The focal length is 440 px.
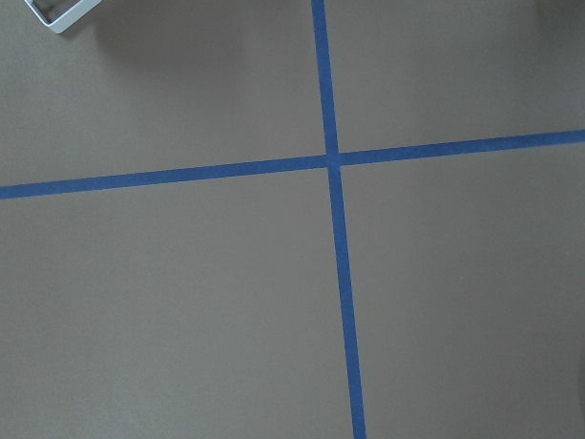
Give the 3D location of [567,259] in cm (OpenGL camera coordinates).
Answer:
(21.5, -3.1, -34.4)

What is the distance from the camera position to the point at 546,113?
344 millimetres

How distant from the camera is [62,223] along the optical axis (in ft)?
1.149

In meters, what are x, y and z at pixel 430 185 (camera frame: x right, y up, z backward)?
(0.108, 0.026, -0.345)

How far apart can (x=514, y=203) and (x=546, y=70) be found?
4.20 inches

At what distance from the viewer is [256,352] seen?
0.349 m

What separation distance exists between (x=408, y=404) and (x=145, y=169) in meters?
0.277

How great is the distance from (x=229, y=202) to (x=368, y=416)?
0.201 metres

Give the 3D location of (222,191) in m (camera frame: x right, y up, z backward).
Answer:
(-0.054, 0.022, -0.348)

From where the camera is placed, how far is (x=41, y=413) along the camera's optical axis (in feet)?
1.154

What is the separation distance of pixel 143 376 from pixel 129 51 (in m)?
0.255

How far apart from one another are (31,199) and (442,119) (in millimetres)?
327

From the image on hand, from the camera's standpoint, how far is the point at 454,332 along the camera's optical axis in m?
0.346

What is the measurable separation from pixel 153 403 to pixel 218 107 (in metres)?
0.238

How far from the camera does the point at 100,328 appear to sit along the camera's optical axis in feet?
1.150

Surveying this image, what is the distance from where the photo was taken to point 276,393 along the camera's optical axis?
0.349 metres

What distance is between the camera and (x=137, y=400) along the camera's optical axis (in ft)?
1.150

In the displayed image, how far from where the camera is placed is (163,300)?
349mm
